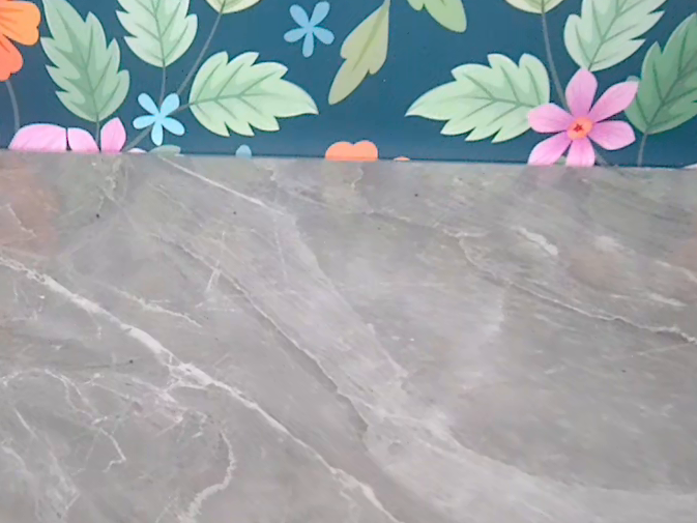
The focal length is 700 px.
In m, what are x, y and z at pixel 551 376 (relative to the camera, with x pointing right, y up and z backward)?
(0.076, -0.045, -0.309)

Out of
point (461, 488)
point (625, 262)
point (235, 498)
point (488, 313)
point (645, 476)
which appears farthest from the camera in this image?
point (625, 262)

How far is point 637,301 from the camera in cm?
35.8

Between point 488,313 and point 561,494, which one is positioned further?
point 488,313

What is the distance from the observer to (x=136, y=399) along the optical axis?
25.9cm

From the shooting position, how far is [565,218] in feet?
1.355

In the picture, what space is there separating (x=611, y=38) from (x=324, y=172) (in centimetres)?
16.9

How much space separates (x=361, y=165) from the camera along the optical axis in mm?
436

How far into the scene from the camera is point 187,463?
0.239 metres

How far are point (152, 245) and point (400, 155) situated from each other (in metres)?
0.187

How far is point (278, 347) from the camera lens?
0.298 meters

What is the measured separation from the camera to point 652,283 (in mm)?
372

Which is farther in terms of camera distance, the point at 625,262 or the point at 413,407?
the point at 625,262

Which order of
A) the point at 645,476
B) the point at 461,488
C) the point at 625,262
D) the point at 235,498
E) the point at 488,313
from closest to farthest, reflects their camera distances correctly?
the point at 235,498 → the point at 461,488 → the point at 645,476 → the point at 488,313 → the point at 625,262

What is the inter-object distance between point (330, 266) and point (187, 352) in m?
0.092

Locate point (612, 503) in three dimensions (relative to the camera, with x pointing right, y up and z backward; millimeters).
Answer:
(83, -77, -260)

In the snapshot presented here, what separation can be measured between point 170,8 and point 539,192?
23.0 centimetres

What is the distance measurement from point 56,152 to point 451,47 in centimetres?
24.0

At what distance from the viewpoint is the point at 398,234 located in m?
0.382

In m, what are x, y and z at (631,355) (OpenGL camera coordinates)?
(0.109, -0.039, -0.327)

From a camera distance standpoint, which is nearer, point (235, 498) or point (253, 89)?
point (235, 498)

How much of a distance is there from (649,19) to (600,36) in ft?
0.077

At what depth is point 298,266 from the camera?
0.347 m
